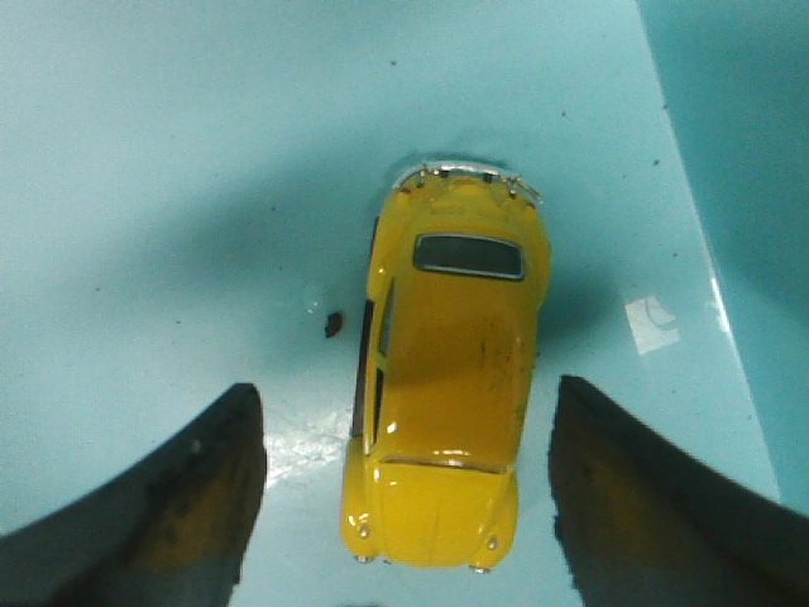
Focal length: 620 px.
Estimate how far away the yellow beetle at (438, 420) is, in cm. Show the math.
True span ≈ 10.0 cm
Opposite edges: (419, 566), (474, 163)
Apparent span = √((474 - 419)² + (566 - 163)²) = 407 px
Distance = focal length × true span / apparent span = 620 × 10.0 / 407 = 15.2 cm
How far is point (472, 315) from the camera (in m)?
0.139
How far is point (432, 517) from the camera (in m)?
0.144
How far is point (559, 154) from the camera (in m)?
0.168
